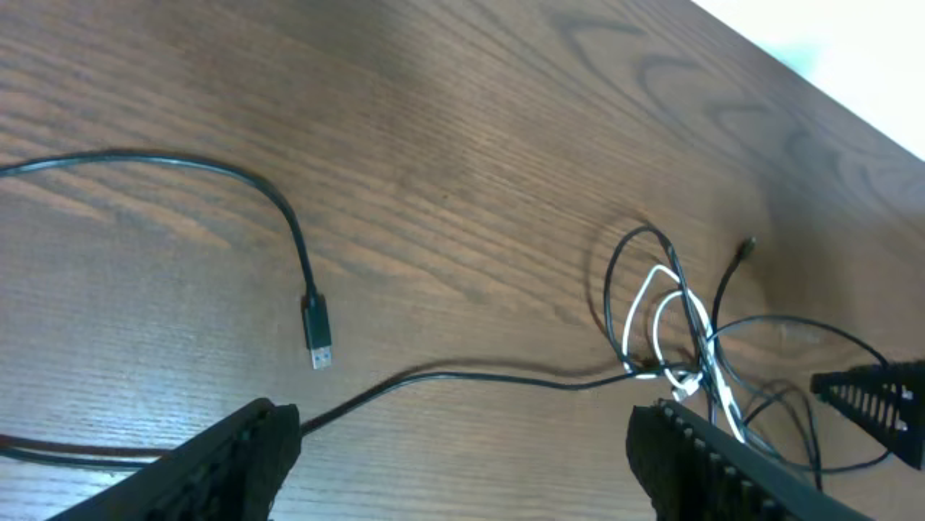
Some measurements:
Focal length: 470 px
Query: Left or right of the gripper: the loose black plug at x=320, y=333? Return JSON.
Result: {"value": "left"}
Query: Along the approach direction, how far must the gripper still advance to reach the loose black plug at x=320, y=333, in cm? Round it. Return JSON.
Result: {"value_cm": 18}
